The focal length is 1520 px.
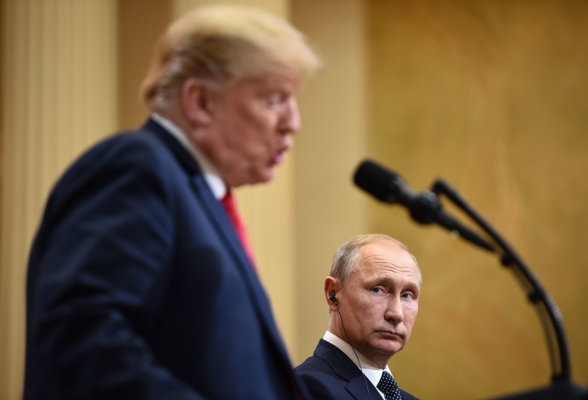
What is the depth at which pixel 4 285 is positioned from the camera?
941 centimetres

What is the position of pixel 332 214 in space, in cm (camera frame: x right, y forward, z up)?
(31, 1188, -11)

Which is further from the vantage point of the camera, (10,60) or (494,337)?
(494,337)

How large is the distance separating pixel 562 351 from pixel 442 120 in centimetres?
866

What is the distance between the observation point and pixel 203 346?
2365mm

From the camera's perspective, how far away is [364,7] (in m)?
12.7

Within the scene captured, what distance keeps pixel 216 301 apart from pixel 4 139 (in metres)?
7.59

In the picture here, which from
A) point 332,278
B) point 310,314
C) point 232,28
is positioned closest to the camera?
point 232,28

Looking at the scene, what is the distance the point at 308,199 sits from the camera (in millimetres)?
11930

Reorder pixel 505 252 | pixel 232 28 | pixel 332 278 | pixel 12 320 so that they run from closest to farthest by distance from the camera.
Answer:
pixel 232 28, pixel 332 278, pixel 505 252, pixel 12 320

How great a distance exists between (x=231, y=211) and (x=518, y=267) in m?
2.01

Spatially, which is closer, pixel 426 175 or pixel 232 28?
pixel 232 28

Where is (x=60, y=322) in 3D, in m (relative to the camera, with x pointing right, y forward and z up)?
(-0.33, 2.16, -0.18)

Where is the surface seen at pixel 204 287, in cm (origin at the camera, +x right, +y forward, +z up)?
(-14, 239, -14)

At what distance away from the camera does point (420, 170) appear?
12586 mm

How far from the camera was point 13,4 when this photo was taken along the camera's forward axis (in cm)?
994

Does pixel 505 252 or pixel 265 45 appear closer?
pixel 265 45

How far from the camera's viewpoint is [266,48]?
2633 millimetres

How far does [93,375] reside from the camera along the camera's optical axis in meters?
2.14

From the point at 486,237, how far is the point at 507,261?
620 cm

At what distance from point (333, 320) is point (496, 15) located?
9881 millimetres

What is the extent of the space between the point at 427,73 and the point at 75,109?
3.95 metres

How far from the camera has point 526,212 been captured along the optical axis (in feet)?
42.2
